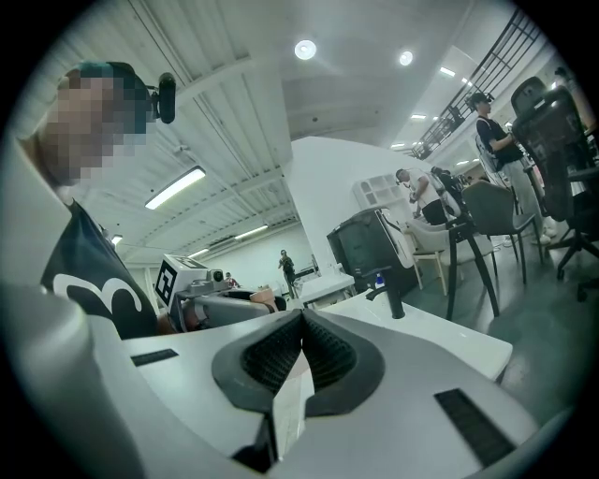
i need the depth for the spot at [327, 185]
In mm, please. About 2753 mm from the camera.
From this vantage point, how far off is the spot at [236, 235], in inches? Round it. Roughly 174 in.
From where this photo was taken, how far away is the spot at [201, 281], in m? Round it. It's roughly 0.18 m from the lens.
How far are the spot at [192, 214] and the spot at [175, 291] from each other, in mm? 3287 mm
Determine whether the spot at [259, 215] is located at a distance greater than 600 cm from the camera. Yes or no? no
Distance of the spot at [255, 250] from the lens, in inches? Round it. Depth: 184 in.
